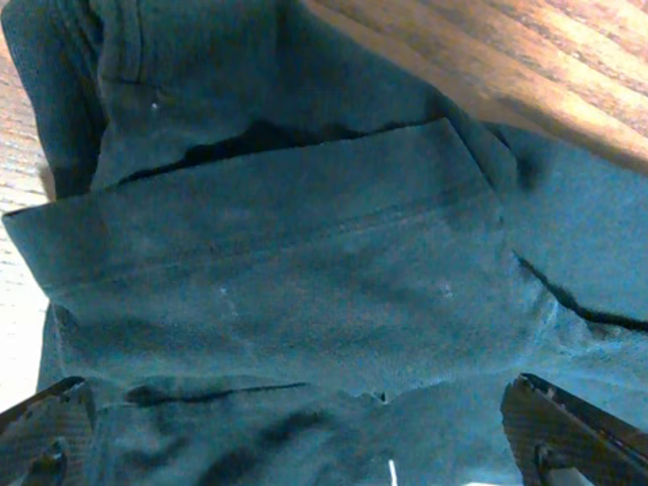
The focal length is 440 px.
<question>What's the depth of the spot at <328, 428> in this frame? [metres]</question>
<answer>The camera is 0.18 metres from the spot at <328, 428>.</answer>
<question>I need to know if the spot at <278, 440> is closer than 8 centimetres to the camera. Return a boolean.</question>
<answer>false</answer>
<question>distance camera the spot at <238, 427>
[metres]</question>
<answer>0.17 metres from the camera.</answer>
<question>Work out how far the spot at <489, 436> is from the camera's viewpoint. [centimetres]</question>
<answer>Maybe 20 centimetres.</answer>
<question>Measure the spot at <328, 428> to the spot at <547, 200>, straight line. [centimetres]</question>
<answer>Around 12 centimetres, point to point.</answer>
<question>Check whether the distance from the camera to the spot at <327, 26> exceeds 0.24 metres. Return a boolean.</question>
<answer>false</answer>
